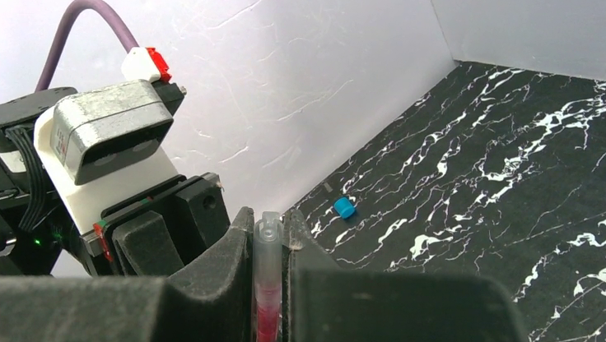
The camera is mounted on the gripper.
more remote of the spot at (99,208) and the spot at (396,136) ... the spot at (396,136)
the spot at (375,34) camera depth ... 666 mm
farther one between the spot at (284,116) and the spot at (382,233) ... the spot at (284,116)
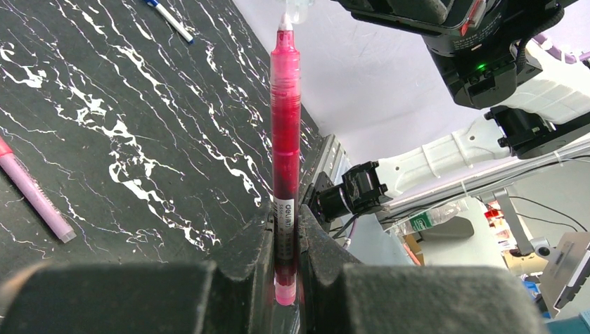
more remote of the spot at (20,187) and the spot at (175,131) ... the spot at (175,131)
the spot at (380,55) camera depth ... 724 mm
farther one between the spot at (493,252) and the spot at (355,214) ... the spot at (493,252)
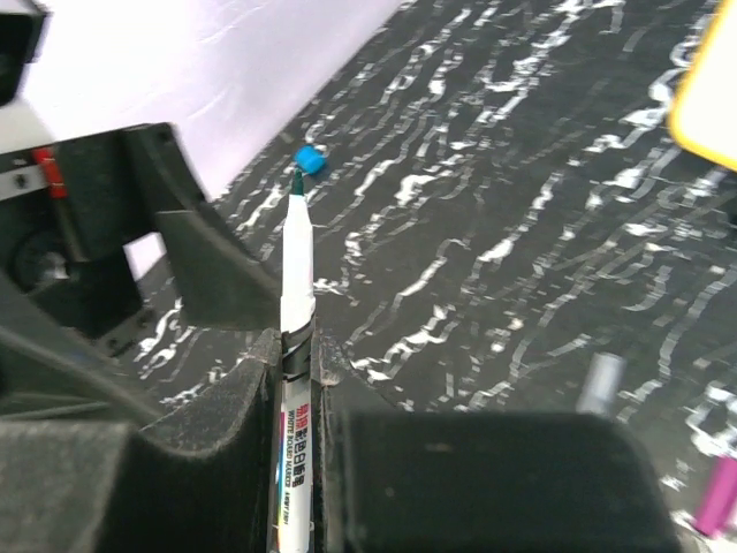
more remote of the spot at (587,53) and the spot at (705,202) ... the spot at (587,53)
the spot at (58,195) camera depth ... 189 mm
farther one between the spot at (534,347) and the spot at (166,216) ... the spot at (534,347)
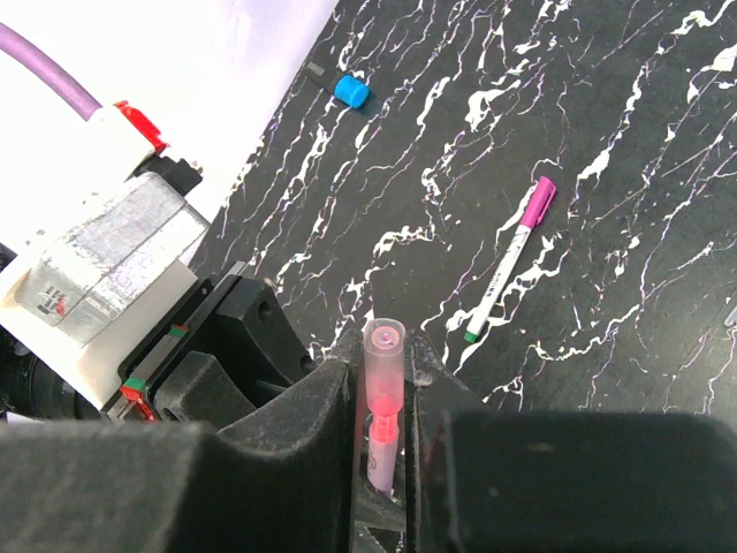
more remote of the spot at (533,320) and the spot at (456,240) ... the spot at (456,240)
the spot at (103,165) camera depth ... 158 mm
farther one between the spot at (465,134) and the spot at (171,315) ... the spot at (465,134)
